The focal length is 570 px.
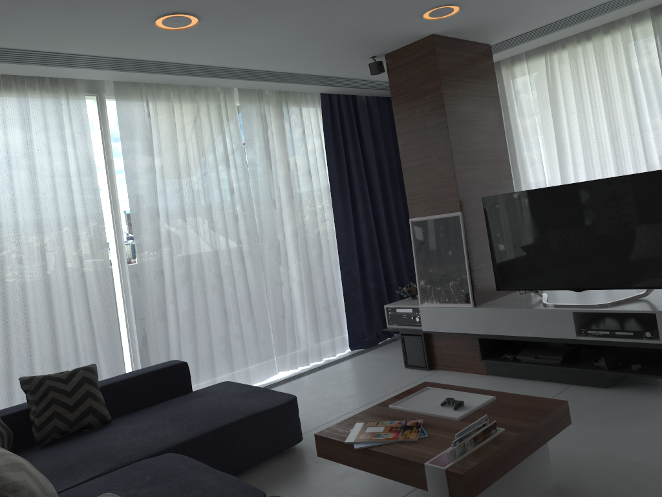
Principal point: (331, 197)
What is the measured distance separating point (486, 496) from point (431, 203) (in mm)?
2506

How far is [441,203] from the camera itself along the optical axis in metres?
4.35

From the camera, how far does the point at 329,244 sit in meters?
5.55

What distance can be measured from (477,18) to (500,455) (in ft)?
9.82

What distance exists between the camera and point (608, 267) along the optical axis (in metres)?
3.62

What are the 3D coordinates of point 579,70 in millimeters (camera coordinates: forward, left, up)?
(4991, -2173, 1106)

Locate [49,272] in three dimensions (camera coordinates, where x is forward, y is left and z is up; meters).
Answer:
(3.88, 1.91, -0.51)

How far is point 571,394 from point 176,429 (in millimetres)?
2358

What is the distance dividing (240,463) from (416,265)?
2.09m

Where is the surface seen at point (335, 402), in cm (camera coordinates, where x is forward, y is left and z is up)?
(406, -3, -146)

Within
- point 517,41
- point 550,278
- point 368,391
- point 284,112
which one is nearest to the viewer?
point 550,278

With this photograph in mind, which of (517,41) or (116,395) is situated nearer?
(116,395)

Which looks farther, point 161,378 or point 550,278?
point 550,278

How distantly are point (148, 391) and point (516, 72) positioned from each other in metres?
4.21

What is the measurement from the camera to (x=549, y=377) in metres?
3.81

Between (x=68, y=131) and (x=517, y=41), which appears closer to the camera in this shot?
(x=68, y=131)

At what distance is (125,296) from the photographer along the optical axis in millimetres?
4301

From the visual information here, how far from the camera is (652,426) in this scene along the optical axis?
9.57 feet

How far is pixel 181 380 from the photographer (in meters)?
3.75

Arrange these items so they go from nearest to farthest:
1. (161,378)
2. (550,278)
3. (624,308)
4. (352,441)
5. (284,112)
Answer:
(352,441) → (624,308) → (161,378) → (550,278) → (284,112)

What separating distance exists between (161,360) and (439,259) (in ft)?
7.32

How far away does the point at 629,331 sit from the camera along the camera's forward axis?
3.36 meters

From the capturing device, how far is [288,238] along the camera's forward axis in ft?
17.3
